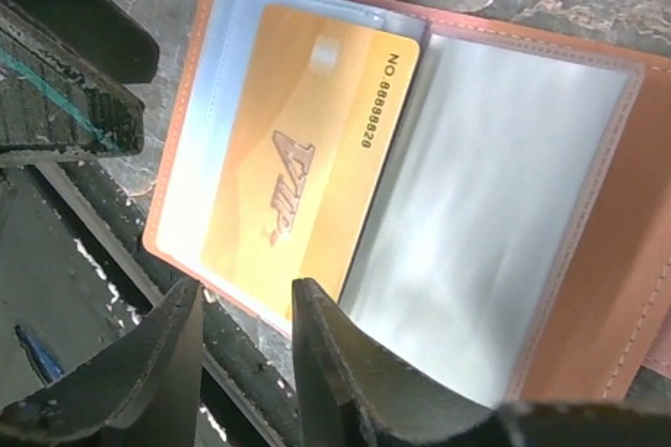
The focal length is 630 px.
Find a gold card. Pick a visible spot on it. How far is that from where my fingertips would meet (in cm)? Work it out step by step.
Where the fingertips would meet: at (247, 291), depth ≈ 14.9 cm
Gold card: at (330, 70), depth ≈ 17.3 cm
Forward = object depth − fingertip depth = 17.3 − 14.9 = 2.4 cm
Right of the fingertips ≈ 2.3 cm
Down from the fingertips ≈ -5.8 cm
Distance = √(forward² + right² + down²) = √(2.4² + 2.3² + (-5.8)²) = 6.7 cm
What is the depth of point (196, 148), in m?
0.21
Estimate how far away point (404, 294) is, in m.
0.17
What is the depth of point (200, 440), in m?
0.23
